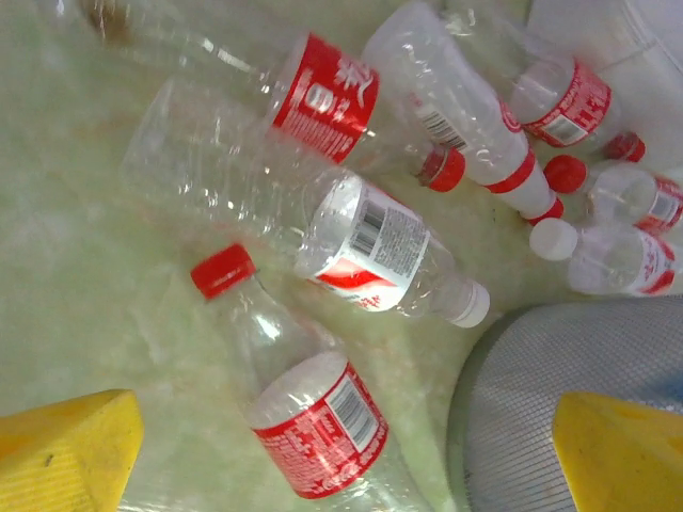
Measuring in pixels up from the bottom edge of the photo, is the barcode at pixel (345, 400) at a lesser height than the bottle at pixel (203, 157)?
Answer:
yes
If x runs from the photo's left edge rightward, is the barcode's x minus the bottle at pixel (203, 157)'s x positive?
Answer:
yes
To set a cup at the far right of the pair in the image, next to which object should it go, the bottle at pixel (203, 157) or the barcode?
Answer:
the barcode
